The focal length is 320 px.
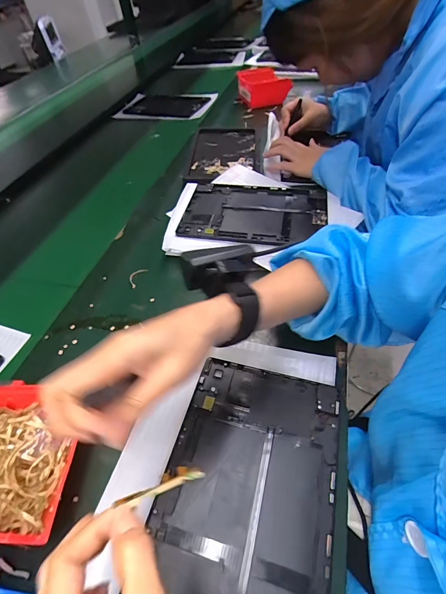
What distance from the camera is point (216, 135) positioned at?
762mm

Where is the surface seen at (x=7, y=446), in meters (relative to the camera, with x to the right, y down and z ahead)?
(-0.200, 0.140, 0.300)

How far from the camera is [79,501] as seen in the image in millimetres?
302

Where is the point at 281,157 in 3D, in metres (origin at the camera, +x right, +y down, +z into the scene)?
(0.119, -0.286, 0.661)

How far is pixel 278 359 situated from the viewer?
1.266 ft

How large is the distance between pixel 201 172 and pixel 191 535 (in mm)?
617

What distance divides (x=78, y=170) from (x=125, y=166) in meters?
0.169

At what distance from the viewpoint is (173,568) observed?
0.864 ft

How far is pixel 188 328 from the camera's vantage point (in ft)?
0.762

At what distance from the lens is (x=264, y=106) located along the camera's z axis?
36.36 inches

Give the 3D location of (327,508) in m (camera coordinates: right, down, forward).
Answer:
(0.092, 0.187, 0.285)

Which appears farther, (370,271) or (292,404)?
(292,404)

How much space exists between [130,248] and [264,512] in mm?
418

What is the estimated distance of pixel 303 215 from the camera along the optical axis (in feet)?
1.753

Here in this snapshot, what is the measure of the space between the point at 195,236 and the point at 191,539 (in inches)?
15.24

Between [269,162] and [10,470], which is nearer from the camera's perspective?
[10,470]

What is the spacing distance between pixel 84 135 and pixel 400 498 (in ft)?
3.799

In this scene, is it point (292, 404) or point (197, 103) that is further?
point (197, 103)

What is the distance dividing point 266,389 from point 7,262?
114.1cm

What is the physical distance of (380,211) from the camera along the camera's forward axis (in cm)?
52.1

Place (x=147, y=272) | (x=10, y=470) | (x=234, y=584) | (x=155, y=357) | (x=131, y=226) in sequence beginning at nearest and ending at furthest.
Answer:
(x=155, y=357) < (x=234, y=584) < (x=10, y=470) < (x=147, y=272) < (x=131, y=226)

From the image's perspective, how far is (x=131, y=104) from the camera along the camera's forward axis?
1.061 m

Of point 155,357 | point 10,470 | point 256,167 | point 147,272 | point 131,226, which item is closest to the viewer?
point 155,357
